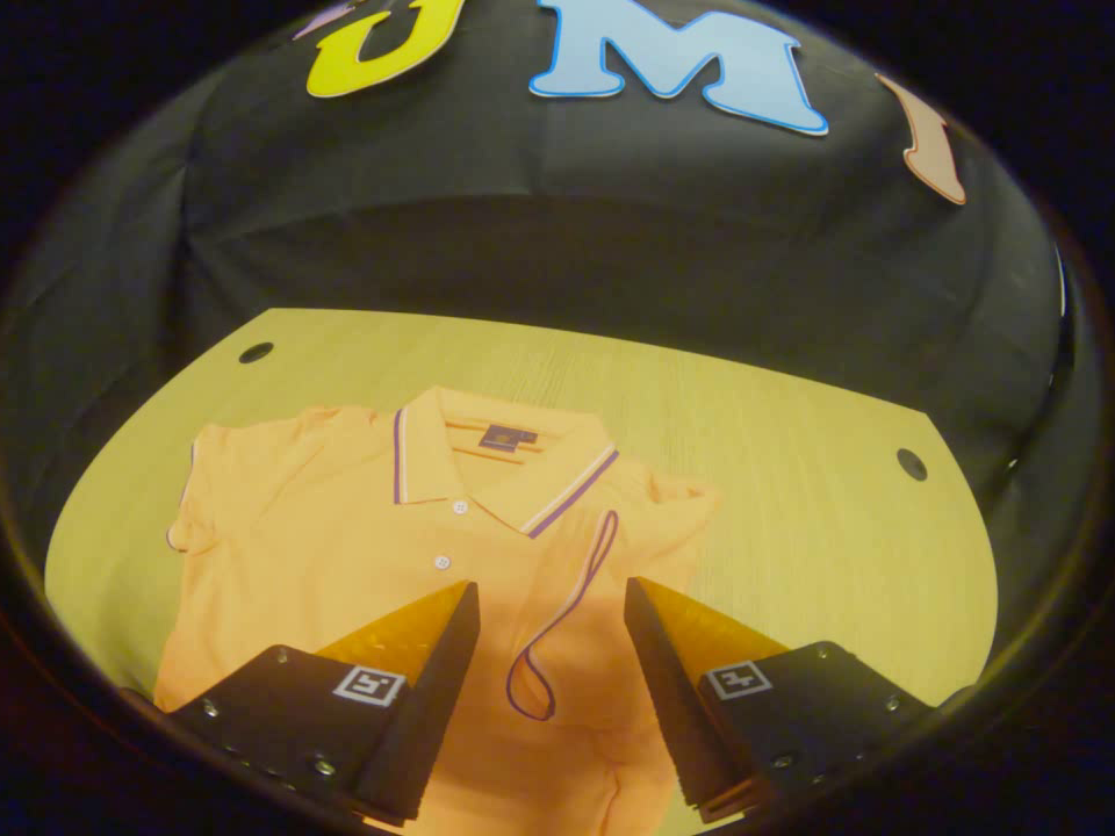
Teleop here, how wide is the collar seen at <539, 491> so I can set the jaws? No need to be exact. 0.15 m
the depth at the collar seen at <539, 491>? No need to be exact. 0.24 m
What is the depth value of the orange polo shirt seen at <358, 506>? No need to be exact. 0.22 m
